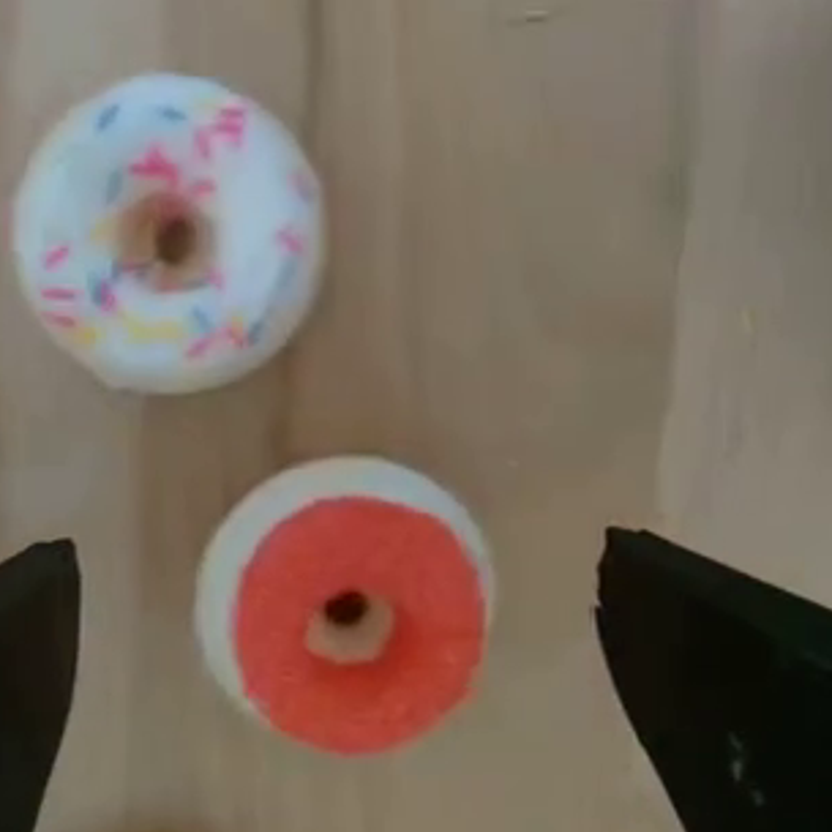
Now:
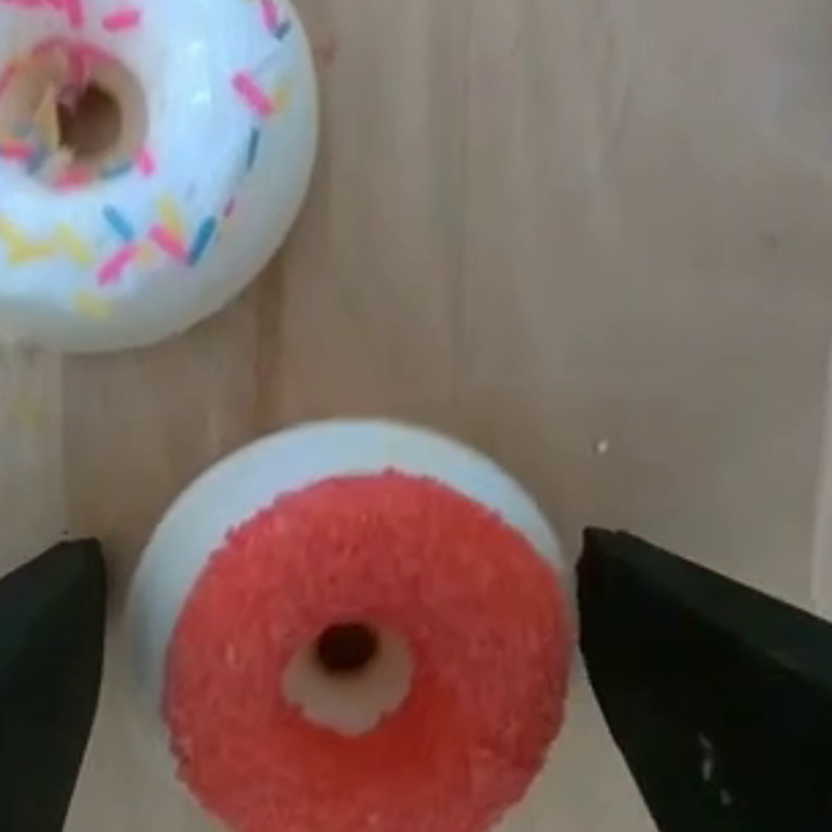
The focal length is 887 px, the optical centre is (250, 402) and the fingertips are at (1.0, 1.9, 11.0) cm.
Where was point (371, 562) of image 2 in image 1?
[363, 555]
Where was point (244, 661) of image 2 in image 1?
[280, 617]
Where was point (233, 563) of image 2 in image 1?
[271, 553]
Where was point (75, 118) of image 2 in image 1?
[165, 237]
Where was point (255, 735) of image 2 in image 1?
[288, 664]
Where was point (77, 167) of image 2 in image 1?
[169, 273]
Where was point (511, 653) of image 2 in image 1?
[453, 614]
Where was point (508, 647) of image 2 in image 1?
[452, 609]
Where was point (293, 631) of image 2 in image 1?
[312, 598]
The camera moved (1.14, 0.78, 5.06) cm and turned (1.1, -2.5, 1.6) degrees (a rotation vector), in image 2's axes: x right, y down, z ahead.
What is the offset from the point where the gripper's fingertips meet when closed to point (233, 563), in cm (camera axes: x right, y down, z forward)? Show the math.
Match in image 1: (271, 553)
Lens distortion: small
With the camera's turn undone = (271, 553) rotated by (-1.1, 2.5, -1.6) degrees = (314, 570)
Shift in x = 314 - 233 = 81 px
Pixels from centre = 314 - 250 = 64 px
Depth = (focal length · move right - pixels from centre · move ahead) / shift = (887 · 1.14 - 64 · 5.06) / 81 = (1011.18 - 323.84) / 81 = 687.34 / 81 = 8.5 cm
Right of the camera = (x - centre x) · depth / focal length = (233 - 250) · 8.5 / 887 = -0.2 cm
Down from the camera = (y - centre y) · depth / focal length = (563 - 402) · 8.5 / 887 = 1.5 cm
Offset = (right, down, depth) - fingertips = (-0.2, 1.5, 8.5) - (1.0, 1.9, 11.0) = (-1.2, -0.4, -2.5) cm
Would the fingertips close on that exact spot? maybe
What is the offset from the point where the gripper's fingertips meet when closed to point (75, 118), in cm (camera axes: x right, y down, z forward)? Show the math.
Match in image 1: (165, 237)
Lens distortion: small
With the camera's turn undone = (165, 237) rotated by (-1.1, 2.5, -1.6) degrees = (200, 257)
Shift in y = 257 - 118 = 139 px
Pixels from centre = 257 - 402 = -145 px
Depth = (focal length · move down - pixels from centre · move ahead) / shift = (887 · 0.78 - (-145) · 5.06) / 139 = (691.86 - (-733.7)) / 139 = 1425.56 / 139 = 10.3 cm
Right of the camera = (x - centre x) · depth / focal length = (75 - 250) · 10.3 / 887 = -2.0 cm
Down from the camera = (y - centre y) · depth / focal length = (118 - 402) · 10.3 / 887 = -3.3 cm
Offset = (right, down, depth) - fingertips = (-2.0, -3.3, 10.3) - (1.0, 1.9, 11.0) = (-3.0, -5.2, -0.7) cm
Would the fingertips close on that exact spot? no
